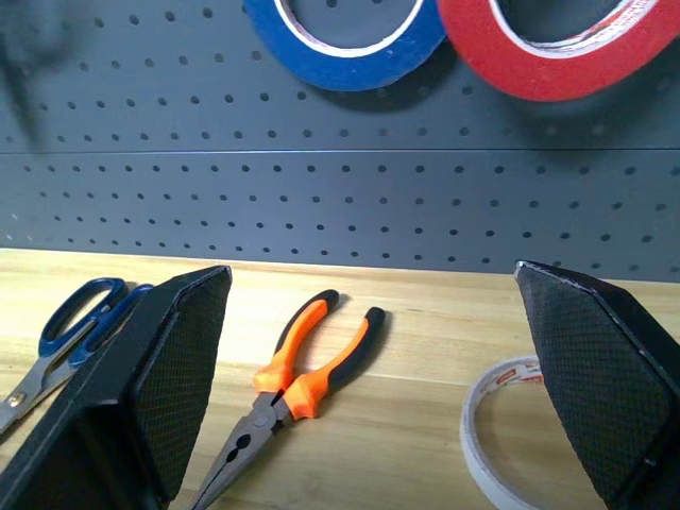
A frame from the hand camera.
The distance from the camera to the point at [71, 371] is 27.7 centimetres.
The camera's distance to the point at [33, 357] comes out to 30.0 centimetres.
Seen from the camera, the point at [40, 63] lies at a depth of 28.2 centimetres.
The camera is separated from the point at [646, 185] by 26.4 centimetres.
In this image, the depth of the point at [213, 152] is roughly 30.5 centimetres.
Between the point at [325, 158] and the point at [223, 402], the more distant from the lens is the point at [325, 158].
